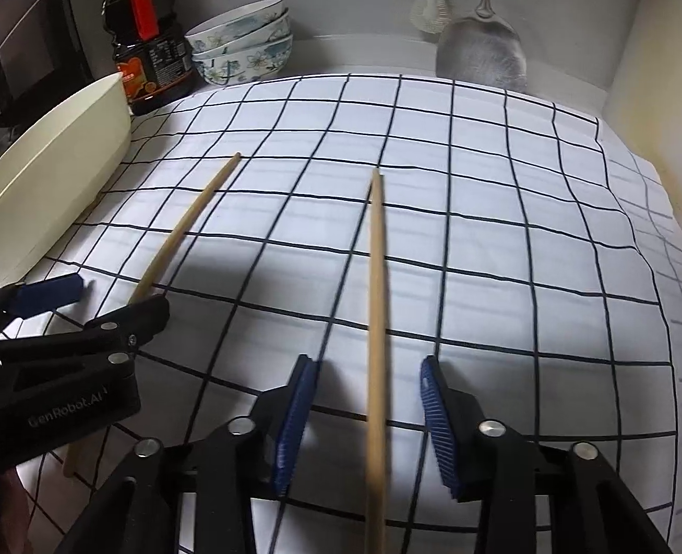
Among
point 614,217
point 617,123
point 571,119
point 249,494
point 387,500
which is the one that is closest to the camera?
point 249,494

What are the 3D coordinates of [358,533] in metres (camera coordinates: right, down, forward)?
(0.004, 0.093, 0.089)

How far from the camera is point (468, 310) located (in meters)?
0.140

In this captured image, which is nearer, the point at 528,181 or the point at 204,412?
the point at 204,412

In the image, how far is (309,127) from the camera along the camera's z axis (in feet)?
0.795

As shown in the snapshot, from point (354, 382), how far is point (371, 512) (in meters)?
0.053

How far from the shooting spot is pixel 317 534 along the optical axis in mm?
90

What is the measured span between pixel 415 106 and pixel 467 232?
141 mm

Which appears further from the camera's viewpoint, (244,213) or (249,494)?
(244,213)

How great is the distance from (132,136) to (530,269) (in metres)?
0.393

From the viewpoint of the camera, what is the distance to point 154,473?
0.179 ft

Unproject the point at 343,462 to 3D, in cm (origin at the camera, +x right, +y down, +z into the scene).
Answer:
(0.0, 6.9, 10.6)

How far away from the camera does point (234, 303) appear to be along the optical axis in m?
0.151

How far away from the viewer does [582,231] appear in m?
0.160

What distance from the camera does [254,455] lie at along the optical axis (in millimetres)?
69

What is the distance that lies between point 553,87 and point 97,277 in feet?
1.687

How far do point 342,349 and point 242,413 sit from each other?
5.0 cm

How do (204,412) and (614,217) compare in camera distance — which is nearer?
(204,412)

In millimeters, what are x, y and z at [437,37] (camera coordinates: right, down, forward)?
(107, -288, 292)

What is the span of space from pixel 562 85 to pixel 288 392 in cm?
45.8

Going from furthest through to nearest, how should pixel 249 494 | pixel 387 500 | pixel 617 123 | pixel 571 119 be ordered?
pixel 617 123, pixel 571 119, pixel 387 500, pixel 249 494

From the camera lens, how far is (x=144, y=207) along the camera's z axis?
205 mm

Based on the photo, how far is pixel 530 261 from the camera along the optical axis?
0.499ft
